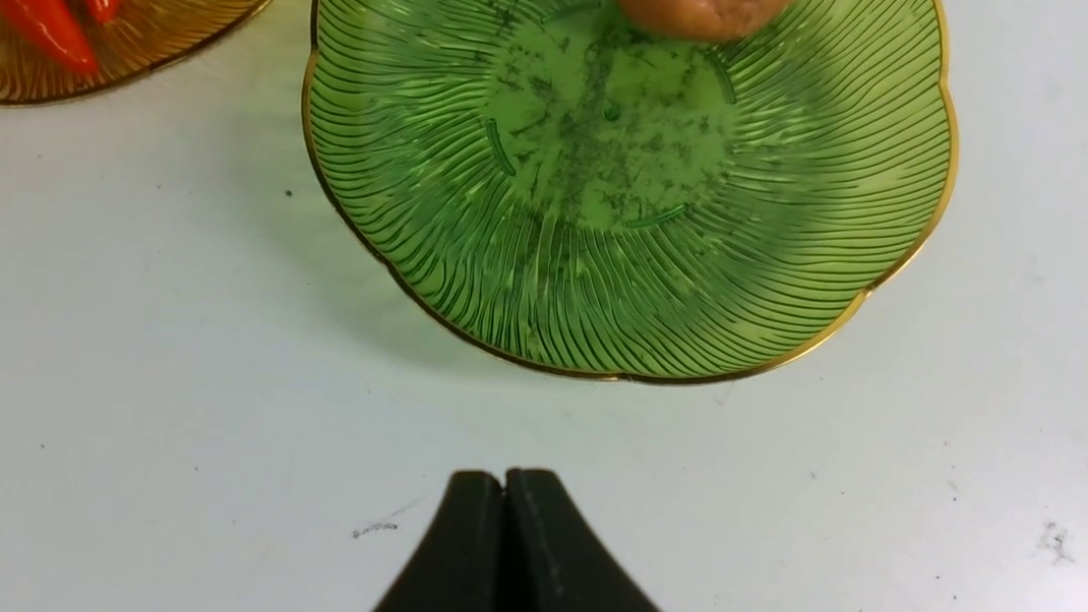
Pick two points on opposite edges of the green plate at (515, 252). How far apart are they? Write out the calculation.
Physical size ≈ 24.4 cm
Edge pixels: (308, 149), (958, 149)
Size in the image = 958 − 308 = 650 px
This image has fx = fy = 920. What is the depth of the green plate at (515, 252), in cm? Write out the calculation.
Distance from the camera = focal length × physical size ÷ size in the image = 920 × 24.4 ÷ 650 = 34.5 cm
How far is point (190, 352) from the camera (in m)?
0.36
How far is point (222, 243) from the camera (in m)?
0.38
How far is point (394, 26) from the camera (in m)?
0.39
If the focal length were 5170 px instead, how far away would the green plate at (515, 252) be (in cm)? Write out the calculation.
Distance from the camera = focal length × physical size ÷ size in the image = 5170 × 24.4 ÷ 650 = 194.1 cm
